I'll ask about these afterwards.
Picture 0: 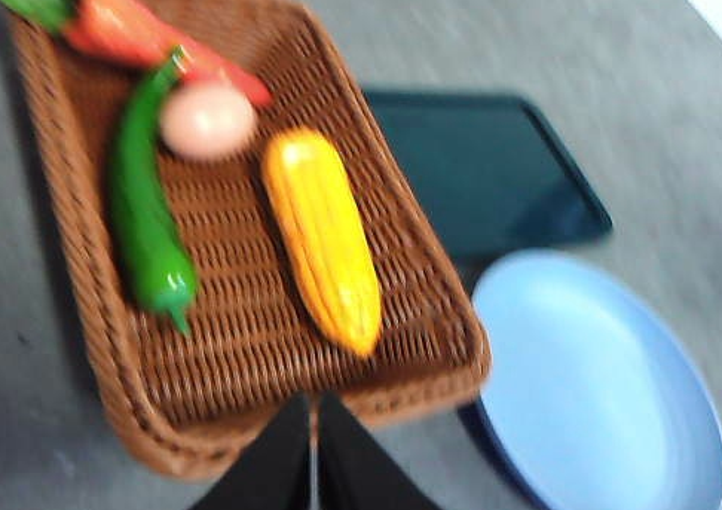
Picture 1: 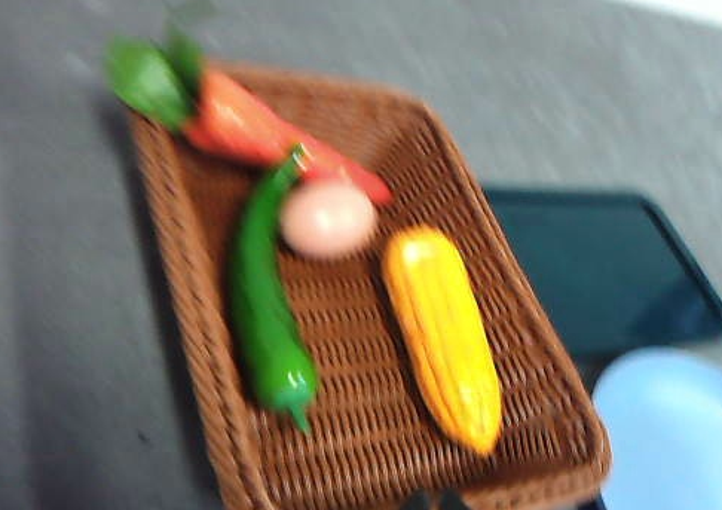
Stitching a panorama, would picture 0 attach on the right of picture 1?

yes

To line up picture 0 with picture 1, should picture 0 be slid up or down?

down

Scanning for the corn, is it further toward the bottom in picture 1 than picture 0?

yes

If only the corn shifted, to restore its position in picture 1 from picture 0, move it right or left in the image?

right

